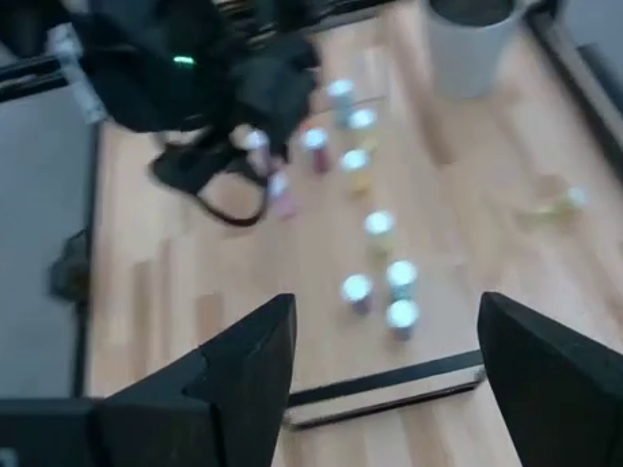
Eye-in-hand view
What's the z-distance of the spot at 421,458 from the camera in centimeters? Answer in JSON.
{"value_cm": 44.7}
What's the z-distance of the spot at 394,220 from the camera in centimeters? Answer in JSON.
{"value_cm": 53.7}
What's the z-distance of the spot at 506,376 from the camera in centimeters? Answer in JSON.
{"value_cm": 8.7}
What's the z-distance of the spot at 397,372 from the camera in centimeters? Answer in JSON.
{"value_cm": 32.5}
What's the z-distance of the spot at 270,106 from the camera in centimeters? Answer in JSON.
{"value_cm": 33.9}
What's the z-distance of the spot at 277,247 from the camera in centimeters? Answer in JSON.
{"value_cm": 55.3}
Could you estimate how far the spot at 160,375 is from the camera in centimeters? Answer in JSON.
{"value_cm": 6.8}
